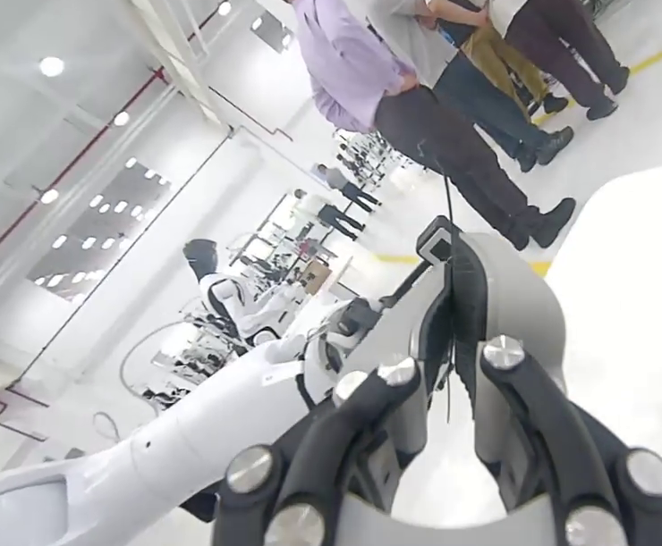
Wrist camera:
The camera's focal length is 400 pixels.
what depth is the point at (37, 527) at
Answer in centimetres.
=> 42cm
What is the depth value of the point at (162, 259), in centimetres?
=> 688cm
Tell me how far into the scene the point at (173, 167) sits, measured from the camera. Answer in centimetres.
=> 703cm
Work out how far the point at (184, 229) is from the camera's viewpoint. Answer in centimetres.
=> 696cm
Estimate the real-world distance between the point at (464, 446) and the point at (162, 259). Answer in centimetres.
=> 686cm
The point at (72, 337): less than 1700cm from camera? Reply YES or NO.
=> YES
